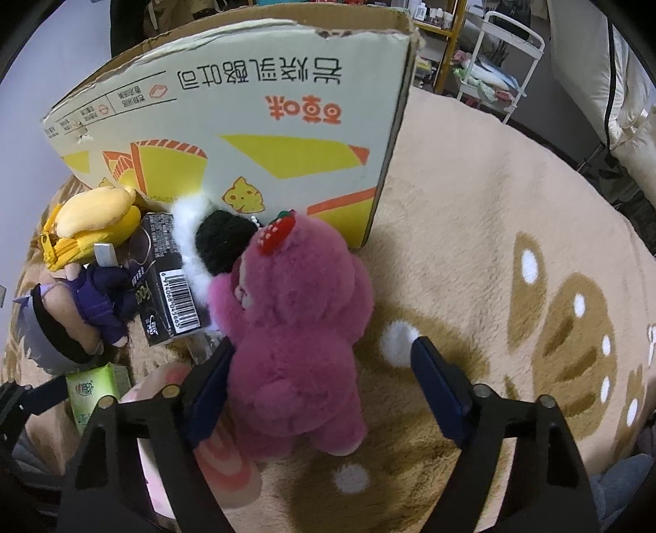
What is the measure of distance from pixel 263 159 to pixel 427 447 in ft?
0.554

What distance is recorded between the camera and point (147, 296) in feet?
0.345

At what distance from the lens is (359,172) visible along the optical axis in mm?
94

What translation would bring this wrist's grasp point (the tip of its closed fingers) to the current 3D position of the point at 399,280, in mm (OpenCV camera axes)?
(42, -31, 16)

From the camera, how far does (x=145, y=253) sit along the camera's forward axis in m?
0.104

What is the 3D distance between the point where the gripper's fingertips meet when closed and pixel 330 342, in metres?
0.039

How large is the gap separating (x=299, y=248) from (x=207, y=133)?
6.3cm

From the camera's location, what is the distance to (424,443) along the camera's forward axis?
0.110m

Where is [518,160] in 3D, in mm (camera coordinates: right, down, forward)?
(209, -122, 198)

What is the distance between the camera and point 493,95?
47.4 centimetres

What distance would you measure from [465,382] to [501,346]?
0.082 m

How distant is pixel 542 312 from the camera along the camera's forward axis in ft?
0.443

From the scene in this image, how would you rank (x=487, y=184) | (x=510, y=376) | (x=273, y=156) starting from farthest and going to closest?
(x=487, y=184) > (x=510, y=376) > (x=273, y=156)

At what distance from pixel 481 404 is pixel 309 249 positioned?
81 mm

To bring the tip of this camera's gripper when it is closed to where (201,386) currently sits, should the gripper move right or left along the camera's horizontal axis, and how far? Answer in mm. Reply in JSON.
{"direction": "left", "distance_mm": 44}

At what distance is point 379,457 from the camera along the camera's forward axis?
0.109 m

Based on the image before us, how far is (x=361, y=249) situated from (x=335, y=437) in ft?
0.344

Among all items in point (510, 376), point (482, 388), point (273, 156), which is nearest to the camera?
point (482, 388)

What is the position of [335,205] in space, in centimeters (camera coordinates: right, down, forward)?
(0.4, -3.1, 11.5)

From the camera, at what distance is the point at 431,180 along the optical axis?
0.176 meters

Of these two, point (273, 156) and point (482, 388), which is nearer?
point (482, 388)

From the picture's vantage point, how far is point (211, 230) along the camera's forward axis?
112mm

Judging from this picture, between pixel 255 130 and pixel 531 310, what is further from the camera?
pixel 531 310

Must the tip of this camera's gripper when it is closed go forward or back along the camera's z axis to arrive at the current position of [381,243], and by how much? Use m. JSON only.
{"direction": "forward", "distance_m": 0.024}

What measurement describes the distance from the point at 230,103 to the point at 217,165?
3.7 centimetres

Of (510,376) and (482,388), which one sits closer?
(482,388)

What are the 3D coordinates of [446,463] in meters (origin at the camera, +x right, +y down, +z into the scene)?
(0.070, 0.112, 0.104)
